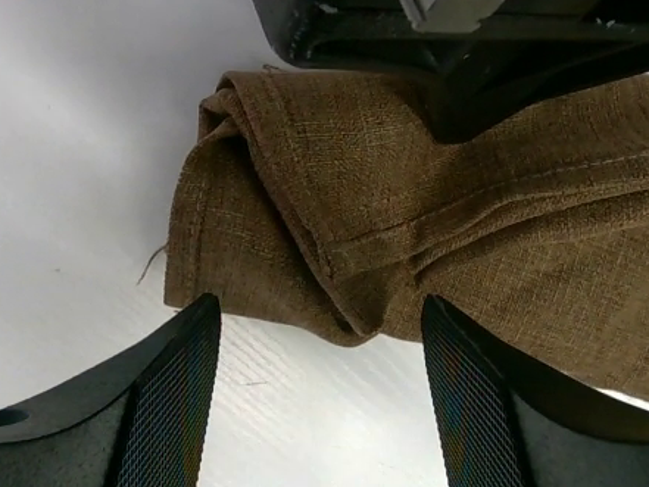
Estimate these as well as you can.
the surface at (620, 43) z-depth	121 mm.
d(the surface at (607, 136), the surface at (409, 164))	59 mm.
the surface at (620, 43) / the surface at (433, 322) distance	77 mm.
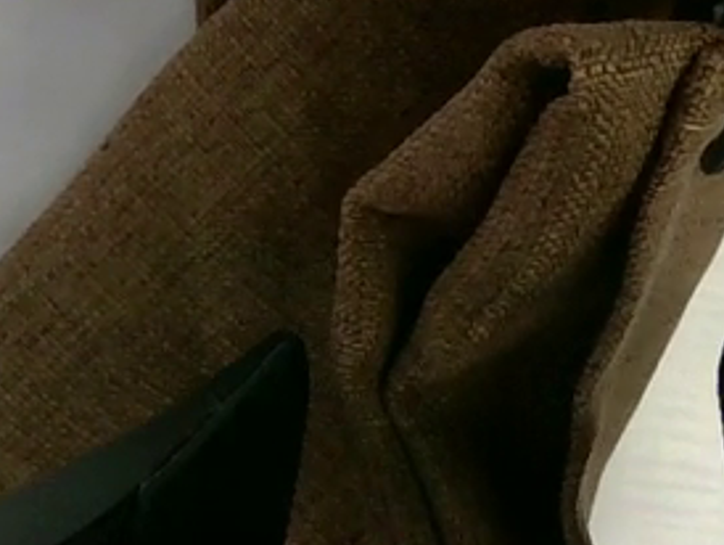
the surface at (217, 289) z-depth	160 mm.
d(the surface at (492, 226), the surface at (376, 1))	49 mm.
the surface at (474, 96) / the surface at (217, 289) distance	63 mm.
